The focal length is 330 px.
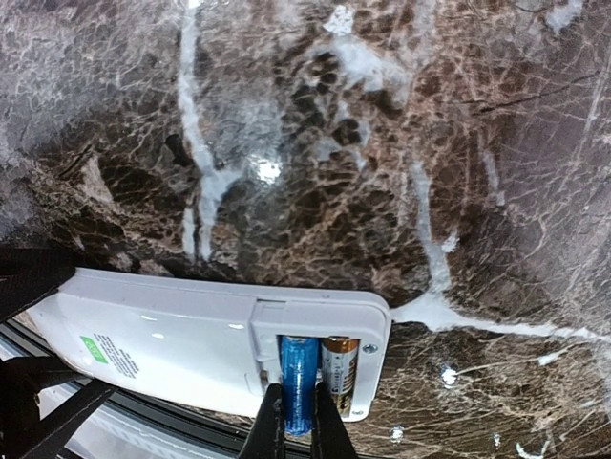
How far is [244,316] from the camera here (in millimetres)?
80

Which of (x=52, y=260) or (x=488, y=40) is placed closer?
(x=488, y=40)

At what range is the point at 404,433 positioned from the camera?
126mm

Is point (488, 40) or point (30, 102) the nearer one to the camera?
point (488, 40)

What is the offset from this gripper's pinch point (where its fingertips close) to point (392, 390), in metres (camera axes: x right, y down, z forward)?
(0.035, 0.007, 0.014)

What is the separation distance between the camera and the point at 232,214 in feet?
0.263

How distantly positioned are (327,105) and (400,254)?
0.129ft

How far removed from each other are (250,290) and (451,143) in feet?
0.201

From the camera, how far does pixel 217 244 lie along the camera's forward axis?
86 millimetres

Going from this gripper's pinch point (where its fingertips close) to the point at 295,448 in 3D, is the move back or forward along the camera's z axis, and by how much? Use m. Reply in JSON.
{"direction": "forward", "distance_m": 0.058}

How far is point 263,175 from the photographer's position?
0.073 meters

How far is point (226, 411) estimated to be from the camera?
10.4cm

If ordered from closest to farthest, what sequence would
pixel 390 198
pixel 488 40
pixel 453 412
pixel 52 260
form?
pixel 488 40, pixel 390 198, pixel 52 260, pixel 453 412

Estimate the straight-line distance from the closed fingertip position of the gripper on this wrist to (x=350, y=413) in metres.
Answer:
0.021

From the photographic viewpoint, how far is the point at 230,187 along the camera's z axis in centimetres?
7.6

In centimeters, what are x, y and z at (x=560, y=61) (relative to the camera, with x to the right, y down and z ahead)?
(5.4, -3.5, 4.6)

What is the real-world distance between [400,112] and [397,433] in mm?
137

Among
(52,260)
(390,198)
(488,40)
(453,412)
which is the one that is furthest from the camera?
(453,412)

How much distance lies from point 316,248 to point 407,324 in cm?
3.7

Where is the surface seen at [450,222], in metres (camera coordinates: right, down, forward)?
(0.035, -0.002, 0.070)

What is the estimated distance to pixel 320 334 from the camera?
78 mm

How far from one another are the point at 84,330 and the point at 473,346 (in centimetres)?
13.0

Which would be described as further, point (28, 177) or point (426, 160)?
point (28, 177)

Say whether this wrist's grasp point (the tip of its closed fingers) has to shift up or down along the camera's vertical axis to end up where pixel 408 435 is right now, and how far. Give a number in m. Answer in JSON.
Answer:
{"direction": "down", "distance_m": 0.044}

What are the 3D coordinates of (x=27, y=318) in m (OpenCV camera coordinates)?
(-0.167, 0.055, 0.150)

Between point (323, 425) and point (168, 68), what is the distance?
90mm

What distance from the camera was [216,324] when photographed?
80mm
